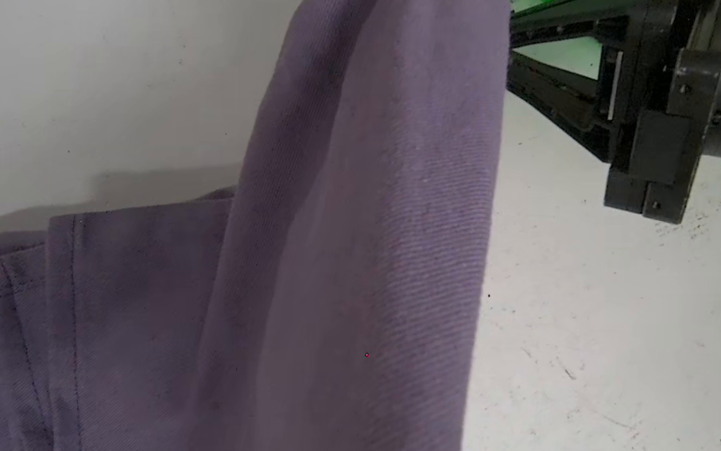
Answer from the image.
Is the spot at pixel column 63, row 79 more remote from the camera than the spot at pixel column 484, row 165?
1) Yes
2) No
1
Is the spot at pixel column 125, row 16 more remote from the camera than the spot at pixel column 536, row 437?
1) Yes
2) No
1
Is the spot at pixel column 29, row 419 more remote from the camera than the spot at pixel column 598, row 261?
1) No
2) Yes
1
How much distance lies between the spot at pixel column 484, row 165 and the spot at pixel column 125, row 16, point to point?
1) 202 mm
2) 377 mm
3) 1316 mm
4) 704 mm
2
